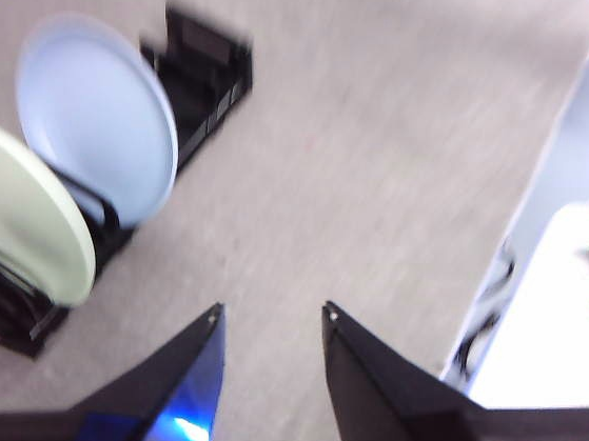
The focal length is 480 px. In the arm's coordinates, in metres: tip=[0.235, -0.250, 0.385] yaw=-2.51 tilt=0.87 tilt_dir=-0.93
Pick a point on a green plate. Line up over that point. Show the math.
Green plate: at (7, 206)
Spot straight below the gripper: (279, 439)
Offset right in the picture ~ -0.262 m
Offset up in the picture ~ 0.200 m
Picture right, in the arm's axes = (cos(yaw), sin(yaw)) = (cos(-2.51), sin(-2.51)) = (-0.807, -0.590)
Picture up, in the arm's axes = (-sin(yaw), cos(yaw)) = (0.590, -0.807)
Move = offset right * picture right + offset up * picture up = -0.262 * (-0.807, -0.590) + 0.200 * (0.590, -0.807) = (0.329, -0.007) m
Target = tip + move = (0.235, -0.250) + (0.329, -0.007) = (0.564, -0.257) m
Distance to move = sqrt(0.329**2 + (-0.007)**2) = 0.329 m
Lined up already (within 0.02 m)? 0.329 >= 0.02, so no
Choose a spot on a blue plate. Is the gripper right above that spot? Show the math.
Blue plate: at (96, 127)
Spot straight below the gripper: (279, 439)
Offset right in the picture ~ -0.184 m
Offset up in the picture ~ 0.282 m
Picture right, in the arm's axes = (cos(yaw), sin(yaw)) = (cos(-2.51), sin(-2.51)) = (-0.807, -0.590)
Picture up, in the arm's axes = (-sin(yaw), cos(yaw)) = (0.590, -0.807)
Move = offset right * picture right + offset up * picture up = -0.184 * (-0.807, -0.590) + 0.282 * (0.590, -0.807) = (0.315, -0.119) m
Target = tip + move = (0.235, -0.250) + (0.315, -0.119) = (0.550, -0.369) m
Distance to move = sqrt(0.315**2 + (-0.119)**2) = 0.337 m
Lined up (within 0.02 m)? 0.337 >= 0.02, so no
